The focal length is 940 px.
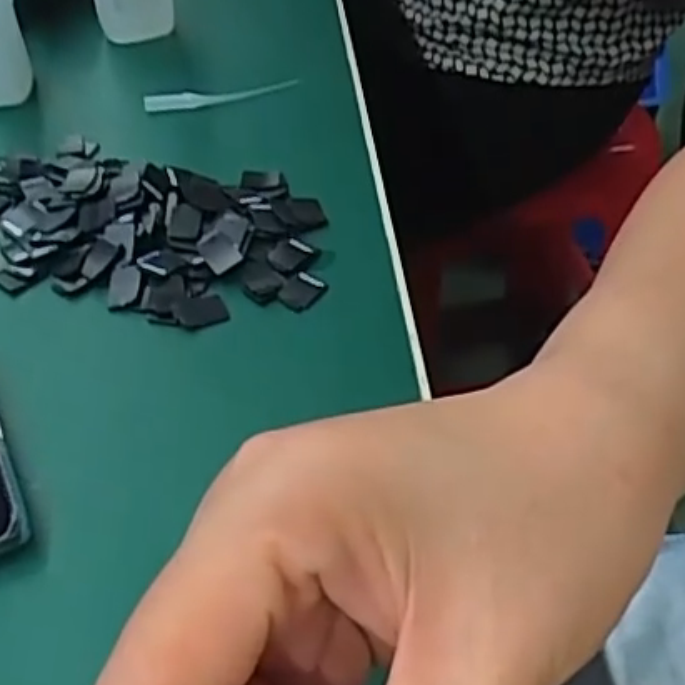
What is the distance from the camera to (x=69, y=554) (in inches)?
9.33

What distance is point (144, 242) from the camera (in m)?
0.314

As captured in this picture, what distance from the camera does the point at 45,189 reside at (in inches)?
13.18

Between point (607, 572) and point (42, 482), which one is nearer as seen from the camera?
point (607, 572)

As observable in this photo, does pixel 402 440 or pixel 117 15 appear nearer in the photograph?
pixel 402 440

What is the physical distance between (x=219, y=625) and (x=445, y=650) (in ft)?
0.108

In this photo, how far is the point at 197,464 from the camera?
26.4 cm

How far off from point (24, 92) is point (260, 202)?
0.432ft

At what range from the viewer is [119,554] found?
24.2 cm

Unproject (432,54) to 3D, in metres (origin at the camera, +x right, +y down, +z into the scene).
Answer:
(0.077, -0.247, 0.821)

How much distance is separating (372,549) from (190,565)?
0.085 feet

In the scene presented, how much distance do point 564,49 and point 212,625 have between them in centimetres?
74.6

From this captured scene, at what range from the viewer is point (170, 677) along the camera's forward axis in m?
0.122

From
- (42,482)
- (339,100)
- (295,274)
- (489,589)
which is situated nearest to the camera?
(489,589)

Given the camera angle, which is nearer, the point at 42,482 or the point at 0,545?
the point at 0,545

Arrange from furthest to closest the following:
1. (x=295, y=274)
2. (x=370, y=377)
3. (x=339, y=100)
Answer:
(x=339, y=100) → (x=295, y=274) → (x=370, y=377)

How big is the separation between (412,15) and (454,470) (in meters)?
0.752

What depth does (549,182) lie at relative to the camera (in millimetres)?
872

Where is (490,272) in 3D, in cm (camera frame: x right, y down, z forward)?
(23.7, -11.1, 151.9)

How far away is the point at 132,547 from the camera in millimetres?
244

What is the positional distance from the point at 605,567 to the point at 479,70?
0.710 meters

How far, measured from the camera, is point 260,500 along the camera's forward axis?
131 millimetres

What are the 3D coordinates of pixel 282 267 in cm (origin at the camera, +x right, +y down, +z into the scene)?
(-2.0, -2.5, 31.1)
